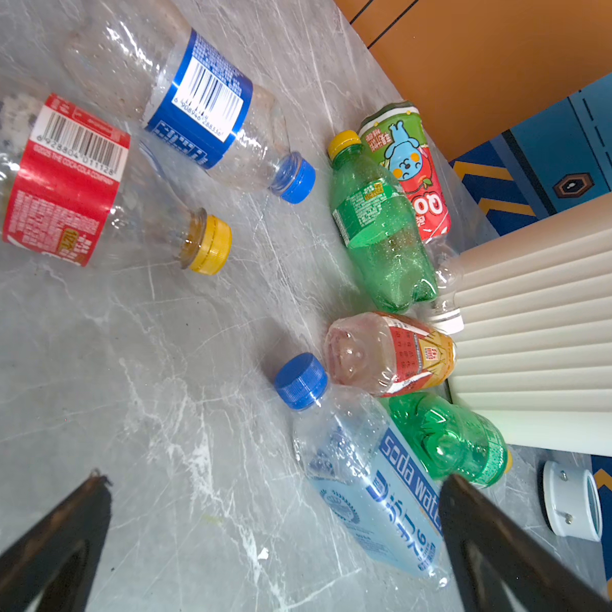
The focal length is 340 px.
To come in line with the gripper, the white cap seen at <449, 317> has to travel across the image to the left.
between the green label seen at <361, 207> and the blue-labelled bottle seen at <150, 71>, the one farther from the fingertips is the green label.
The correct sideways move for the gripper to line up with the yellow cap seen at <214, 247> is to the left.
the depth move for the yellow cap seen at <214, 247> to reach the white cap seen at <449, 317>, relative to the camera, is farther
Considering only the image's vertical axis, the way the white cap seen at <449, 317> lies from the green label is down.
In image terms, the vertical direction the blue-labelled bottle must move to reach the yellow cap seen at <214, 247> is down.
